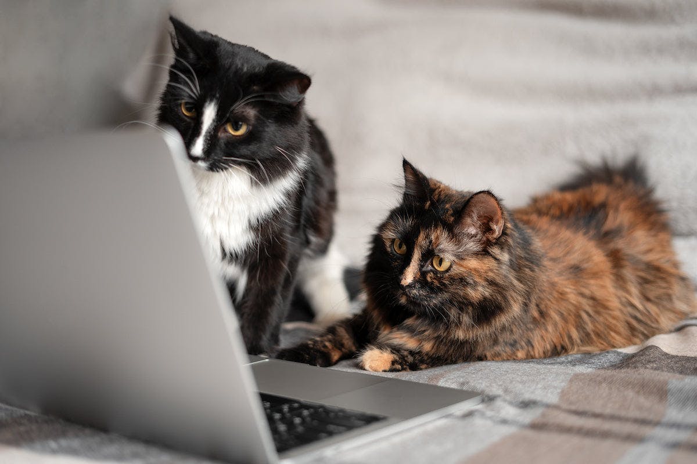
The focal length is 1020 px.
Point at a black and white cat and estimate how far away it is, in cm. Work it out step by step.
Location: (255, 178)
Edge pixels: (211, 34), (320, 321)
Apparent size = sqrt((320 - 211)**2 + (321 - 34)**2) = 307 px
True size ~ 31.0 cm
Distance from the camera = focal length * true size / apparent size = 1020 * 31.0 / 307 = 103.0 cm
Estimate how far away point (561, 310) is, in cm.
100.9
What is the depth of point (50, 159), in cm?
70.4
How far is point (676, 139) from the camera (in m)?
1.222
